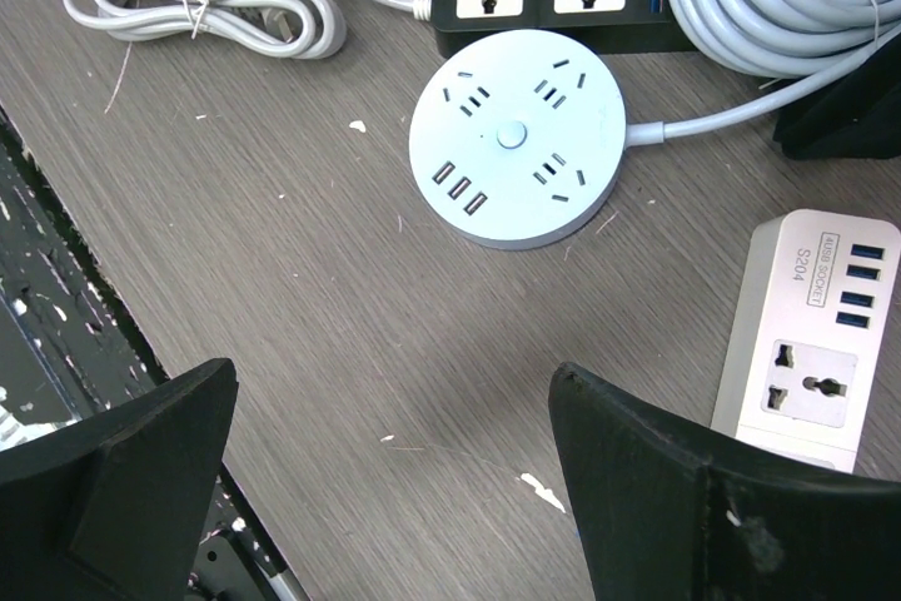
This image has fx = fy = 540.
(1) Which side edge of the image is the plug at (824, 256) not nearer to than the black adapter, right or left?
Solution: left
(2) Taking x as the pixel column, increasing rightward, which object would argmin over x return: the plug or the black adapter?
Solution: the black adapter
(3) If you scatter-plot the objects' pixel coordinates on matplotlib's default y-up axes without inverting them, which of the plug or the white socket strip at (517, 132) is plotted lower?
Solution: the white socket strip
